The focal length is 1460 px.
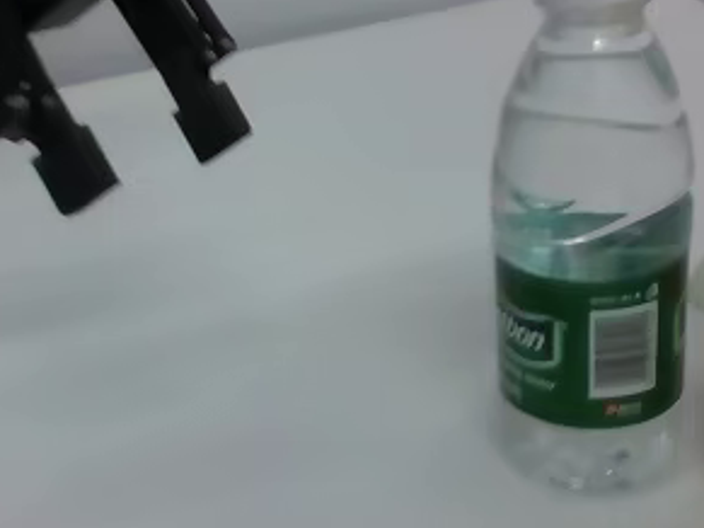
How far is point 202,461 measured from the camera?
0.509 meters

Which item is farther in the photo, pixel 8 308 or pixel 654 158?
pixel 8 308

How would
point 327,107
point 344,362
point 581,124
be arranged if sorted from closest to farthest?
point 581,124 → point 344,362 → point 327,107

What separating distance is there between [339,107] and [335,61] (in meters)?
0.069

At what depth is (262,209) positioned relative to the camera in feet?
2.253

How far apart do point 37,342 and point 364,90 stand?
0.947ft

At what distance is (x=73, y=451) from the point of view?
20.45 inches

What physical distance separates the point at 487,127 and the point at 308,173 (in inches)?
3.92

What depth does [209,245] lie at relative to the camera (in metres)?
0.657

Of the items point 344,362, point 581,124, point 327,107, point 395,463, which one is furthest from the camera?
point 327,107

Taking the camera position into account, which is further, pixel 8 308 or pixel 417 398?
pixel 8 308

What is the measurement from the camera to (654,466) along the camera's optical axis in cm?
47.7

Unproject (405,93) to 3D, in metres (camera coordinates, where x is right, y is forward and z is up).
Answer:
(0.029, 0.803, 0.093)

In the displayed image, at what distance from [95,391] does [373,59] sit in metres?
0.358

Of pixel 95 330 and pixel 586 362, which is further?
pixel 95 330

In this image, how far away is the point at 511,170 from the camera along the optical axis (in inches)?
17.34

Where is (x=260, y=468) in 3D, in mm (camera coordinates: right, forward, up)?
(-32, 502, -71)

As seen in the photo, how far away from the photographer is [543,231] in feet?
1.436

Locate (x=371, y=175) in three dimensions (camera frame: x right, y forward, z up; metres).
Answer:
(0.009, 0.711, 0.043)

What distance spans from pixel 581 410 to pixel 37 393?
216 mm

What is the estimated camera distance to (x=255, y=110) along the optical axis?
0.798 meters

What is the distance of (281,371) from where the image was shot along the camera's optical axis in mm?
558

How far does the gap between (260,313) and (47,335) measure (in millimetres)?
88
